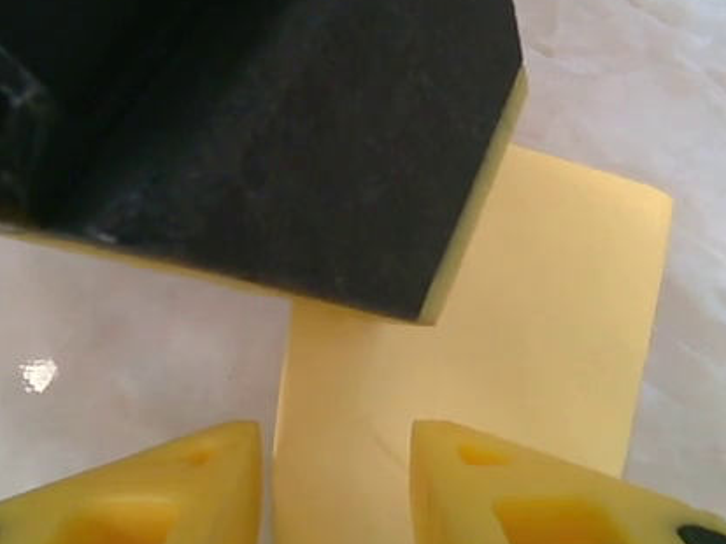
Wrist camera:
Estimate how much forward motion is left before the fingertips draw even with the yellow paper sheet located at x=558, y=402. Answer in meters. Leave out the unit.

0.034

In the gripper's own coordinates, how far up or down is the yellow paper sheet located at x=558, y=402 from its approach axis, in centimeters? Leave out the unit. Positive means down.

2.3

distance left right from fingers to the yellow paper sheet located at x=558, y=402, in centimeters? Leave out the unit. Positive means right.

4.3

